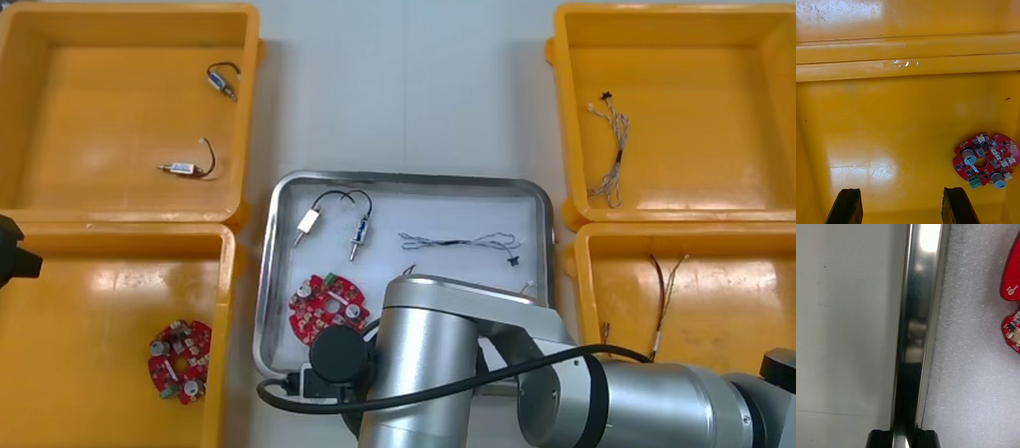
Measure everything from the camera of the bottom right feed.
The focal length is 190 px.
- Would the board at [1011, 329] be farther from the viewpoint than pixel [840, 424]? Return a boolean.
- False
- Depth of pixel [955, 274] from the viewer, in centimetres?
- Roughly 8.7 centimetres.
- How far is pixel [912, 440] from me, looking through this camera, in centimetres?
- Depth: 8.9 centimetres.
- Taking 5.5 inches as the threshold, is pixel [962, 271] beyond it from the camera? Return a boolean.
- False
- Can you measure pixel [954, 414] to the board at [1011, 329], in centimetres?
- Looks like 6.0 centimetres.
